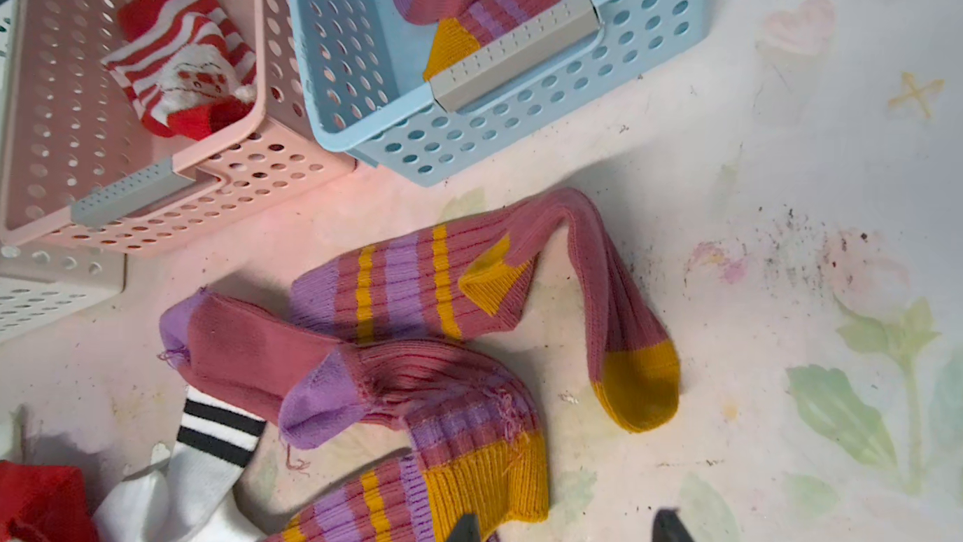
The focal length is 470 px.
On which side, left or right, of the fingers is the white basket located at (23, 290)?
Left for the white basket located at (23, 290).

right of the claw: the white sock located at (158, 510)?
No

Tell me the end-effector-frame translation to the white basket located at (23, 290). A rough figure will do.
Shift 37 centimetres left, 8 centimetres down and 22 centimetres forward.

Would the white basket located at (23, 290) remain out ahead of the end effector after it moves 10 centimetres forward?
Yes

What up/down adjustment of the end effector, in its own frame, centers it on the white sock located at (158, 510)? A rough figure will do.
For the arm to point straight at the white sock located at (158, 510), its up/down shift in the gripper's own frame is 17 centimetres down.

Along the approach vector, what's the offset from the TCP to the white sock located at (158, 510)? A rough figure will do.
Estimated 13 centimetres.

